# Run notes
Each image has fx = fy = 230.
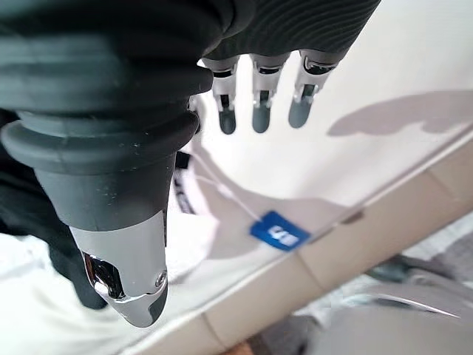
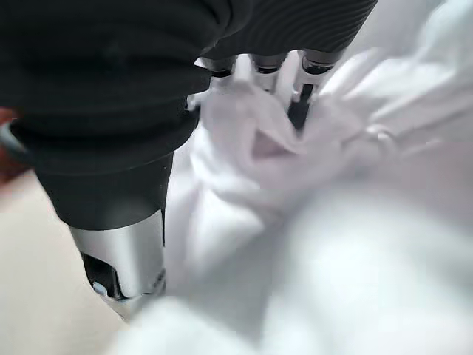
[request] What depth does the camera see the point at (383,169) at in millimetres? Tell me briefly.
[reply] About 151mm from the camera.
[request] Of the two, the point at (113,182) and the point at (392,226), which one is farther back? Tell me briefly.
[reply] the point at (392,226)
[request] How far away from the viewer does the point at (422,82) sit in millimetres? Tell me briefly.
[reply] 152mm or so.
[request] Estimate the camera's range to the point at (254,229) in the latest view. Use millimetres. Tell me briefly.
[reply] 148mm or so.
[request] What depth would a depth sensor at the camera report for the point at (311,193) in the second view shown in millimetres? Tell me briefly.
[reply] 154mm, roughly.
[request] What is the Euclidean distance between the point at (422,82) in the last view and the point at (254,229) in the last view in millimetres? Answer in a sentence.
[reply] It comes to 145mm.
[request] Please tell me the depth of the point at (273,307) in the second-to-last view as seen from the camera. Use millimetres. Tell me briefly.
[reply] 437mm or so.
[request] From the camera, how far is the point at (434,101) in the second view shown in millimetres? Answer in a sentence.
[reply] It's 152mm away.
